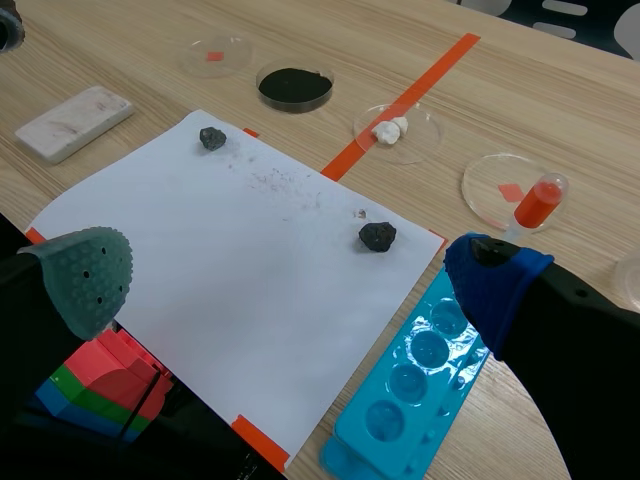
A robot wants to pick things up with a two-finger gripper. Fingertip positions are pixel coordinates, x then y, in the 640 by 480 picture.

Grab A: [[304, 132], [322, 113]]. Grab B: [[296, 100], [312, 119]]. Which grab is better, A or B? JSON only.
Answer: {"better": "B", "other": "misses"}

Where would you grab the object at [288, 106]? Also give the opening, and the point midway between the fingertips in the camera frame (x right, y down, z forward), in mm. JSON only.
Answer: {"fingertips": [[296, 121], [297, 100]], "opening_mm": 35, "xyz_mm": [-32, -138, 425]}

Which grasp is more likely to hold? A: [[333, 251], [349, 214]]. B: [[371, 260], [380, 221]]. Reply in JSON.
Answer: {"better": "B", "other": "misses"}

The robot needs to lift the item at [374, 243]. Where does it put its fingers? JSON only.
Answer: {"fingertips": [[343, 229], [410, 249]]}

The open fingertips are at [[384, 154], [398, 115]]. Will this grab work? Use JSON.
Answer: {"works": true}

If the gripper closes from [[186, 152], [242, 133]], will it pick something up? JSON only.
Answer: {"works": true}

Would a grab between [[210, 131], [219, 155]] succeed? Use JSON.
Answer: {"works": true}

